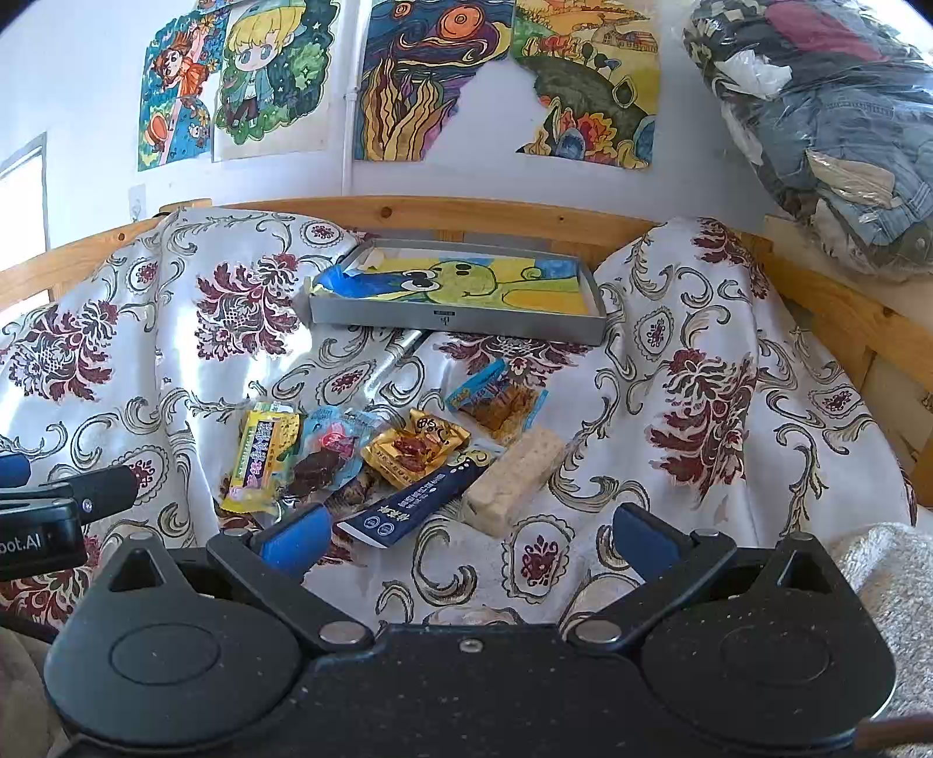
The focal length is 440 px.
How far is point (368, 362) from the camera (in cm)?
47.3
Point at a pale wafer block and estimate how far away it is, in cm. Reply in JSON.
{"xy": [494, 498], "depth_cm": 30.6}
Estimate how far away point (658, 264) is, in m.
0.533
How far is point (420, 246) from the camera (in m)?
0.691
